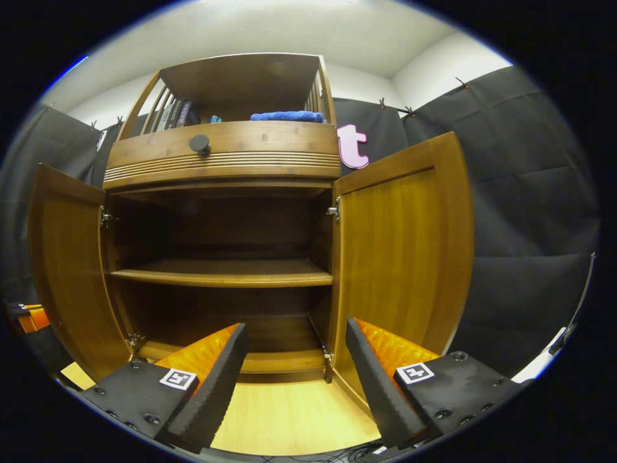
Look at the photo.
A string stretched from point (254,343) to point (244,89) would measure 109.2 centimeters.
The depth of point (156,253) is 58.7 centimeters.
The distance between the camera and point (244,89) comes out to 63.3 centimeters.
The camera sees point (173,330) at a depth of 52.7 centimeters.
Checking point (180,284) against point (138,264), the farther from the camera turns out to be point (138,264).
The depth of point (254,343) is 55.6 centimeters.
The distance from the camera to point (291,180) is 40.4 centimeters.
